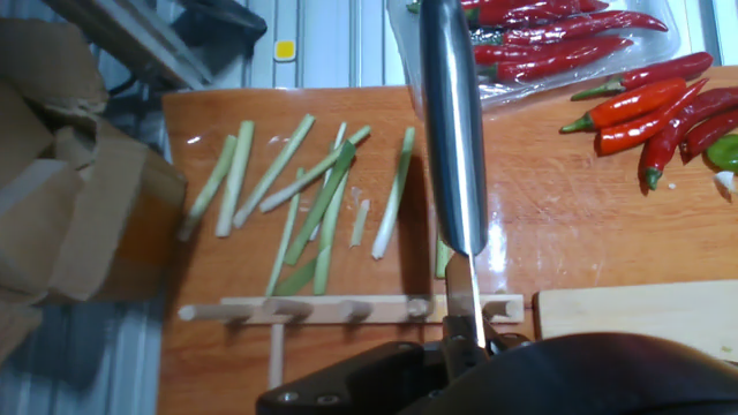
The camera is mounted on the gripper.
**Length of the straight line joining the surface at [188, 179] and the surface at [232, 345], in inches?**
5.3 in.

**Estimate depth: the surface at [188, 179]. [inches]**
16.3 in.

**Find out if the surface at [590, 213] is farther than 20 in from the camera
Reply YES or NO.**
NO.

**Which is the far one, the surface at [83, 47] or the surface at [247, 193]?**
The surface at [247, 193].

**At what distance from the camera does the surface at [677, 294] appear, in inches?**
13.5 in.

**How far is the surface at [232, 345] from me, looking through this camera, in inches?**
15.1 in.

